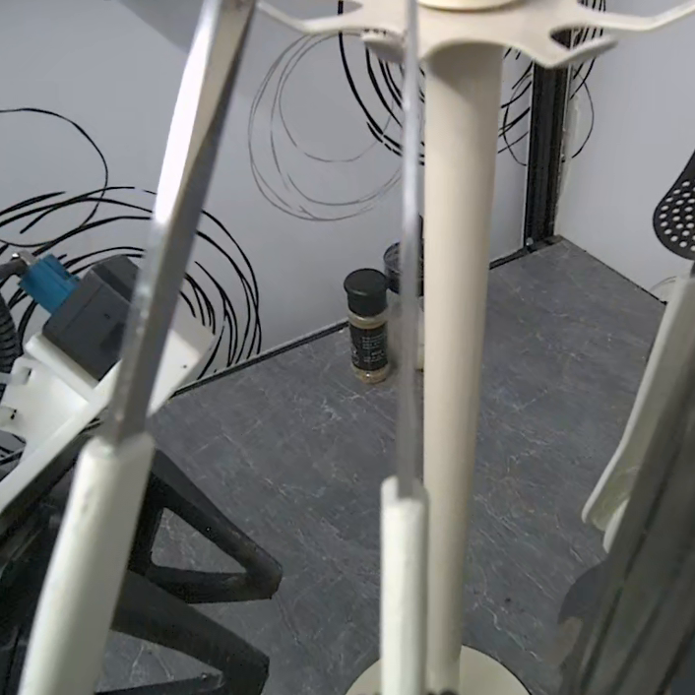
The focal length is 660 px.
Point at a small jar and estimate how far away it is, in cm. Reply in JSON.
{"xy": [363, 284], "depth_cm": 60.5}
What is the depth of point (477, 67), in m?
0.147
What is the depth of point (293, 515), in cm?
54.9
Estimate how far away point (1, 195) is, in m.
0.570
